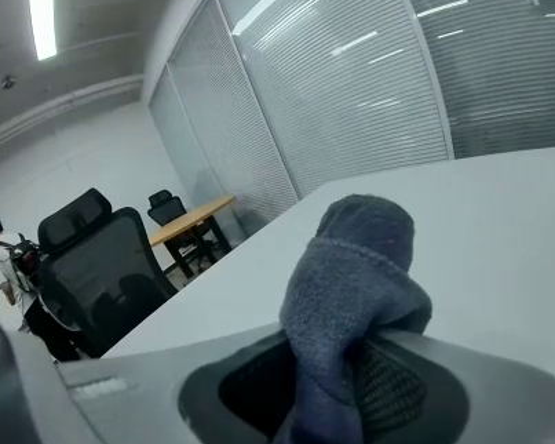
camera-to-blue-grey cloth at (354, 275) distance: 7.9 cm.
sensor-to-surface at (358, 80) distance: 89.3 cm.
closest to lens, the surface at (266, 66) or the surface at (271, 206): The surface at (266, 66).
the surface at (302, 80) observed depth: 110.8 cm.
